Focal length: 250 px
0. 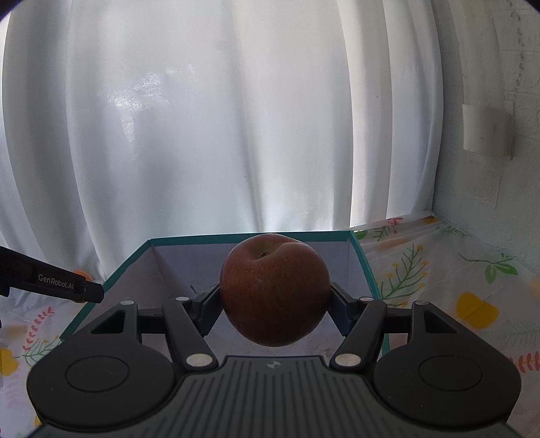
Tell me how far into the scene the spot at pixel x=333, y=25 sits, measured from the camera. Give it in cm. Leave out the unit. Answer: 29.8
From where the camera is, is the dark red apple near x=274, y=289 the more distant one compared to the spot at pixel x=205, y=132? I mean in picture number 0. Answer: Nope.
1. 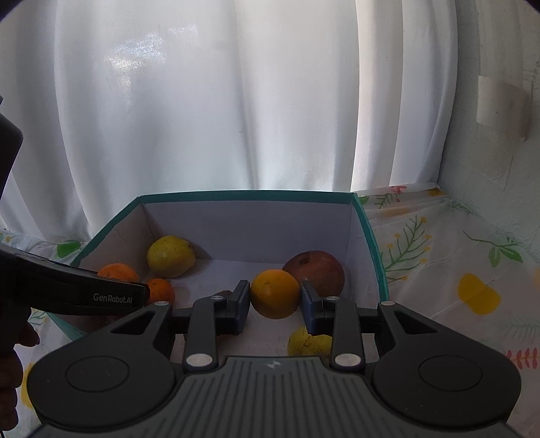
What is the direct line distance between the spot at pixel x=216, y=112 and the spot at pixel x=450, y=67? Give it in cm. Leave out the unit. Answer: 43.4
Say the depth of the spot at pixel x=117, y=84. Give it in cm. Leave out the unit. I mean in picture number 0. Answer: 28.2
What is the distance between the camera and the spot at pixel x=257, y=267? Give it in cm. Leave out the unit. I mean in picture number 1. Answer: 33.3
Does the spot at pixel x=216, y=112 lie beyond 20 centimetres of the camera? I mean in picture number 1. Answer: Yep.
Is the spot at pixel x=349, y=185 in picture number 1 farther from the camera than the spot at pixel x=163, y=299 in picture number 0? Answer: Yep.
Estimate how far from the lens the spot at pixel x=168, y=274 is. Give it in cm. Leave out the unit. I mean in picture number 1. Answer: 30.5
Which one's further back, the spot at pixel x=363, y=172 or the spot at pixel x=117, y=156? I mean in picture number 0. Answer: spot at pixel x=363, y=172
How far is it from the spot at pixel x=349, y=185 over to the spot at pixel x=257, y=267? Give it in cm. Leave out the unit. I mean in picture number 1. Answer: 24.5
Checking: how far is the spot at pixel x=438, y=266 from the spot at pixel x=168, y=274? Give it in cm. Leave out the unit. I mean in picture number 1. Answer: 36.8
